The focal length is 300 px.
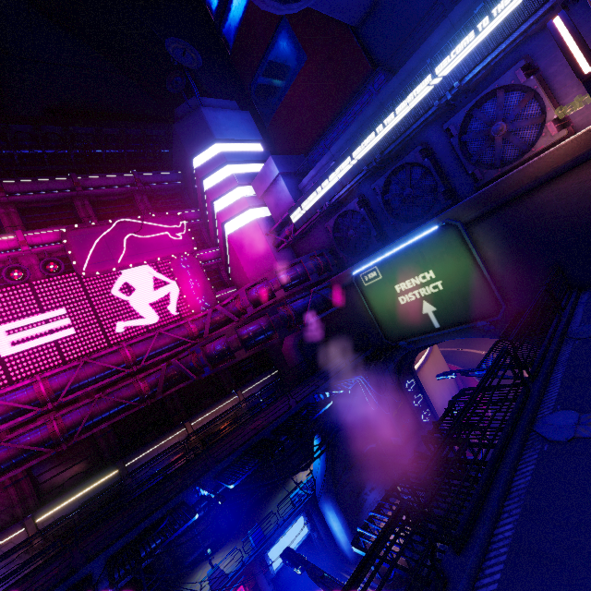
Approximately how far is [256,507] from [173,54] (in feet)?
141

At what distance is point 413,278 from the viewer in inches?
688

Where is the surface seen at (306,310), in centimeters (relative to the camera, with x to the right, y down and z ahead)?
(75, 107, 2080)

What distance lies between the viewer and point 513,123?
14.3 m

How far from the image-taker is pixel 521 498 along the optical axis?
16.4ft

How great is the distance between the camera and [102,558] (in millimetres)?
10641

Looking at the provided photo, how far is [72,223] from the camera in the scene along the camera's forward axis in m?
25.6

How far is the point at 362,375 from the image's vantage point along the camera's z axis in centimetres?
1750

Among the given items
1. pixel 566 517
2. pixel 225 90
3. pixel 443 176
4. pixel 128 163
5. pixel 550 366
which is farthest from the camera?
pixel 225 90

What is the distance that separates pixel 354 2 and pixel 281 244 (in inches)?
758

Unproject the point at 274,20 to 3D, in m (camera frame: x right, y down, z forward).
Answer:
(-2.10, -27.79, 29.89)

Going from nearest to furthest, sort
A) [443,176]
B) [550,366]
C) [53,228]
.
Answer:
[550,366], [443,176], [53,228]

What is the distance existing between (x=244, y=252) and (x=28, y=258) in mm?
16759

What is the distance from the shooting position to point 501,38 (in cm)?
1257

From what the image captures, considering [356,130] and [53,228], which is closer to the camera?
[356,130]

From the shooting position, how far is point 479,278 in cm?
1489

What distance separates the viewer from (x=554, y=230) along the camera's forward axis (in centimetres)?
1278

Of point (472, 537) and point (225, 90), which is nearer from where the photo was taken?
point (472, 537)

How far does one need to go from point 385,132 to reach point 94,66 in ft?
182

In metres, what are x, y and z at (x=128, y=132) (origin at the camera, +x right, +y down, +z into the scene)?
(-20.27, -19.82, 35.94)

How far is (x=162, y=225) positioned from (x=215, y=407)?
56.7 ft

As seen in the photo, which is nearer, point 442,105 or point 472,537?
point 472,537

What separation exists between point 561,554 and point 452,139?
17878mm
